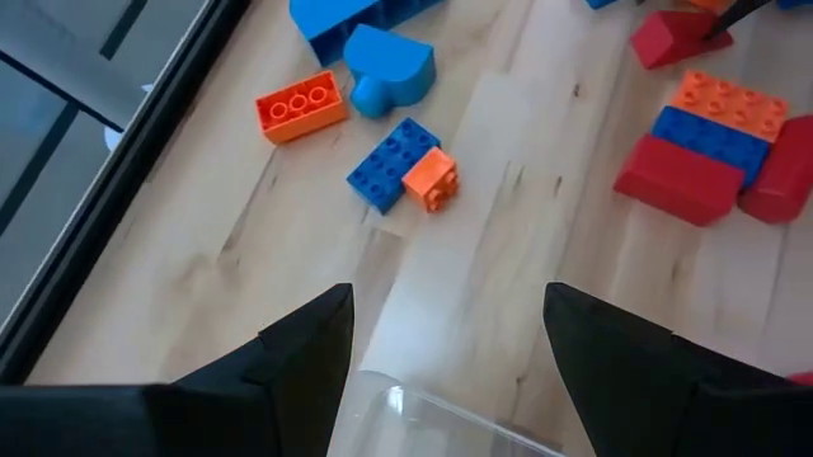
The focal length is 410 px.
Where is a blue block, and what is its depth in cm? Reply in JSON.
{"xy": [404, 146], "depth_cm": 28.7}
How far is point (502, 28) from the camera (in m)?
0.33
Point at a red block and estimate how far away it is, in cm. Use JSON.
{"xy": [684, 183], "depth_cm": 24.3}
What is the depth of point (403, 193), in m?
0.30
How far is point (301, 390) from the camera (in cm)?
7.1
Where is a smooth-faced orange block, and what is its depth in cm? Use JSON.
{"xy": [306, 107], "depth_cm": 30.8}
